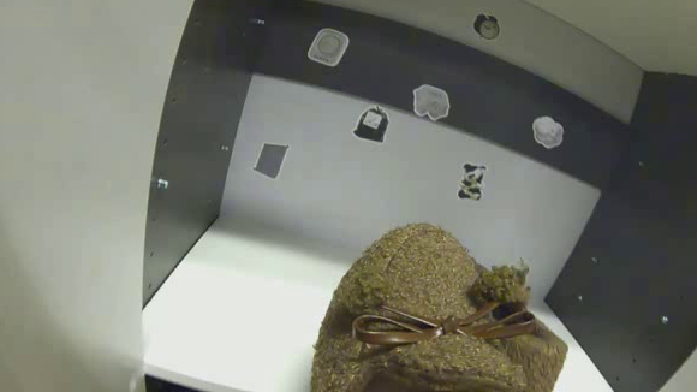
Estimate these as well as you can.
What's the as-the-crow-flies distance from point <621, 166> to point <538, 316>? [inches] 11.0 inches
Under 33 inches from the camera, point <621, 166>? yes
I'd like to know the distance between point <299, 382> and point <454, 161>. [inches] 14.4 inches
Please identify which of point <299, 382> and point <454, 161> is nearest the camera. point <299, 382>
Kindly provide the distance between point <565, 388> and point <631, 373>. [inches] 3.6 inches
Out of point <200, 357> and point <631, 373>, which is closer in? point <200, 357>
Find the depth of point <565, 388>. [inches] 12.4 inches
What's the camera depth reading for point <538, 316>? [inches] 19.0 inches
